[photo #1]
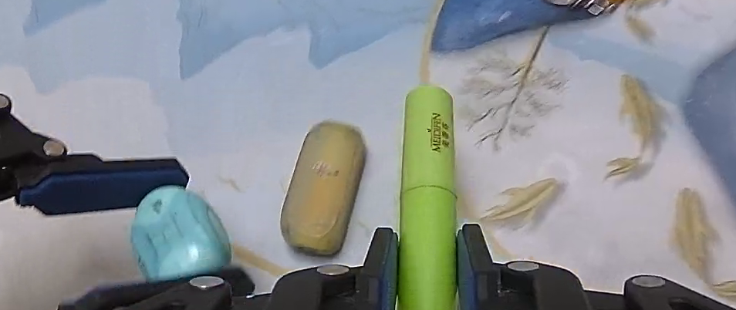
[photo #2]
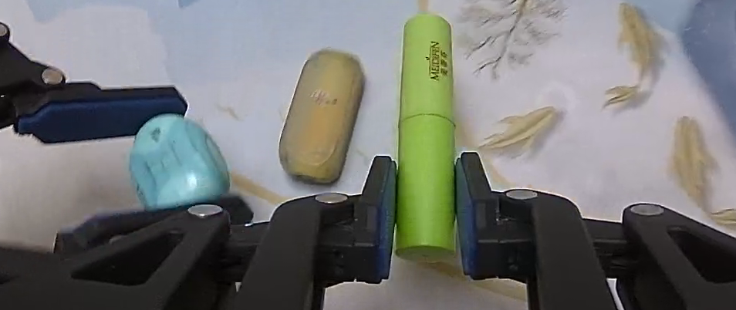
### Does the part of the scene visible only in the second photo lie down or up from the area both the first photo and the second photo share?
Down.

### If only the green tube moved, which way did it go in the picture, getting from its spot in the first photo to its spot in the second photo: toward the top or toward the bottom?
Toward the top.

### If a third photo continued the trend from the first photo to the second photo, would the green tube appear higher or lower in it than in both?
Higher.

